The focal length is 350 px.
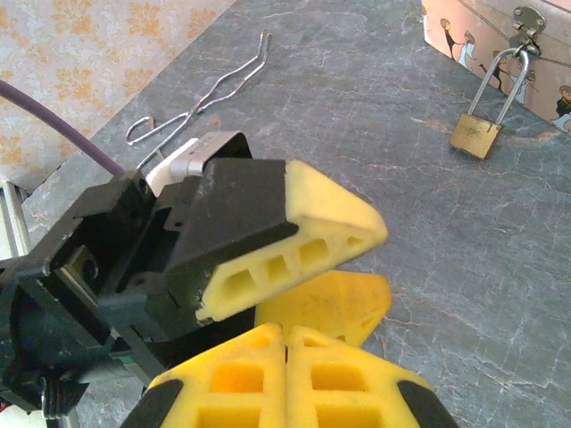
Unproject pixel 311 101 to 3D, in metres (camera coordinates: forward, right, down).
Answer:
(0.355, 0.023, -0.112)

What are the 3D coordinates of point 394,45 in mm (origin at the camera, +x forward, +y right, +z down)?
(345, 105, -165)

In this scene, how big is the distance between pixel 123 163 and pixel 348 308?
387 millimetres

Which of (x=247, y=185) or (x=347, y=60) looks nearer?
(x=247, y=185)

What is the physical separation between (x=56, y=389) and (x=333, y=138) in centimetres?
26.9

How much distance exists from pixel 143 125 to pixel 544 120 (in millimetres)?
430

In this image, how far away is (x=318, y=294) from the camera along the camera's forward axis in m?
0.147

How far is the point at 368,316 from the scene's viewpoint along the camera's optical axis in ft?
0.438

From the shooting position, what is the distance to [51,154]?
54.6cm

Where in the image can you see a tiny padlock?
(475, 134)

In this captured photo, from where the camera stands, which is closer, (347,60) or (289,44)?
(347,60)

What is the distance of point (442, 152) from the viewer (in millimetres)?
274

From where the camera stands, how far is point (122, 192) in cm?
11.5

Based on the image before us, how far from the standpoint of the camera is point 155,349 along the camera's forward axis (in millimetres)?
107

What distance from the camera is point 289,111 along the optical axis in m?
0.361

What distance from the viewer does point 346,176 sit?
0.299 metres

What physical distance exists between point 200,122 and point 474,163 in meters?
0.295

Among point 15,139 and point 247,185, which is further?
point 15,139

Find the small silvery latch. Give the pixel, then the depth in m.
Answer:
(531, 18), 0.207 m
